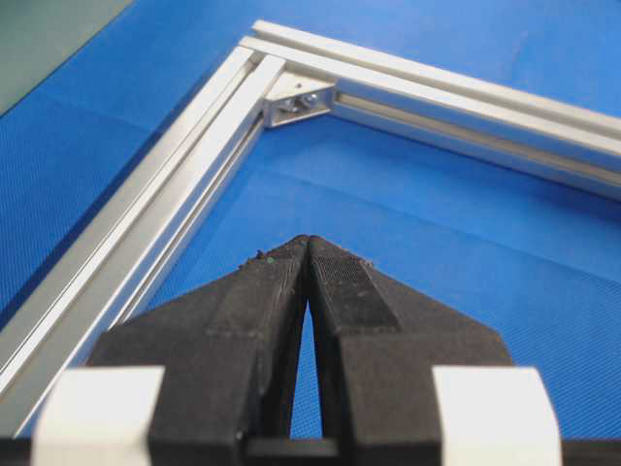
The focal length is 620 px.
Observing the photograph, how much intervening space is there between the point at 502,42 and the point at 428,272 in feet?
0.698

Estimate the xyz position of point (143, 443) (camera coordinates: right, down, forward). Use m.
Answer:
(-0.016, 0.021, 0.062)

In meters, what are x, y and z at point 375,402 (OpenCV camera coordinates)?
(0.008, 0.018, 0.066)

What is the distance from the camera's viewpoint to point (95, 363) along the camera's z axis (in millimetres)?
71

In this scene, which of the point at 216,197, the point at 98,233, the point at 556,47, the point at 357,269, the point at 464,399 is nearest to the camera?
the point at 464,399

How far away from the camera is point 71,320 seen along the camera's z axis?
0.768 feet

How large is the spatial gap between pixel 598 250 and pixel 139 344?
280 mm

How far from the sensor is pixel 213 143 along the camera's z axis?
30.2 cm

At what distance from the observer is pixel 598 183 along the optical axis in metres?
0.320

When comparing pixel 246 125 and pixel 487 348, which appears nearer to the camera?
pixel 487 348

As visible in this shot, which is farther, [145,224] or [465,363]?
[145,224]

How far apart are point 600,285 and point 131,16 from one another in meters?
0.329

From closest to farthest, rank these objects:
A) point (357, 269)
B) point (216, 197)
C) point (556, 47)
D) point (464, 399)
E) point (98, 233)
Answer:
point (464, 399) → point (357, 269) → point (98, 233) → point (216, 197) → point (556, 47)

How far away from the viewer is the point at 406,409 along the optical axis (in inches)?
2.54

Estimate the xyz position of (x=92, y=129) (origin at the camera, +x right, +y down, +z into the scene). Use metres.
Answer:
(-0.113, -0.054, 0.337)

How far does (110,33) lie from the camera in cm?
39.8

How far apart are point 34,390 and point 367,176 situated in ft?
0.618

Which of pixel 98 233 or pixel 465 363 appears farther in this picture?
pixel 98 233

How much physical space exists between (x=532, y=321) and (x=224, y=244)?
0.467 ft

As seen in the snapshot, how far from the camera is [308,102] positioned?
0.339 m

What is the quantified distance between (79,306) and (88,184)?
0.091 m

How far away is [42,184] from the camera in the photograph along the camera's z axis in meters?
0.308

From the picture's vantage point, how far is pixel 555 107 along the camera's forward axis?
32.3 cm
